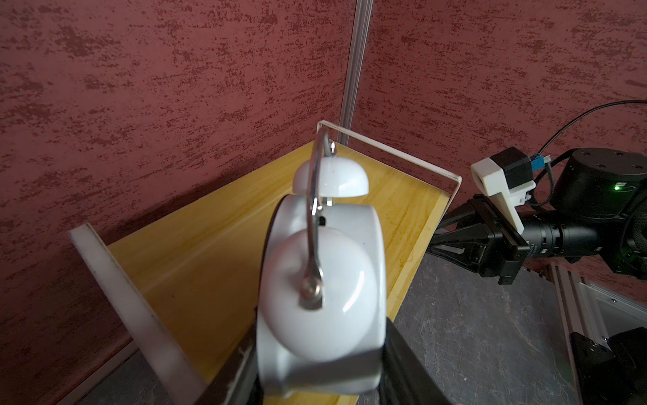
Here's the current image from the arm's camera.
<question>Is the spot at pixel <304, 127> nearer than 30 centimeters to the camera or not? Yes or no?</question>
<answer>No.</answer>
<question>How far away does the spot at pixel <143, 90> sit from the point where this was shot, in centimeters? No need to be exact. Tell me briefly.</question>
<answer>The z-distance from the camera to the spot at pixel <143, 90> is 29 centimeters.</answer>
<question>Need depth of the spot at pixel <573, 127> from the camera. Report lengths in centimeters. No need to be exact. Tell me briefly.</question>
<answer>Measured from the camera, the spot at pixel <573, 127> is 52 centimeters away.</answer>
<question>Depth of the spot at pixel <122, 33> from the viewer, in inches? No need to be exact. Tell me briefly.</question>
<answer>The spot at pixel <122, 33> has a depth from the camera of 10 inches.</answer>
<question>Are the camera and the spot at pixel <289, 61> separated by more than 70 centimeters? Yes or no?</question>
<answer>No.</answer>
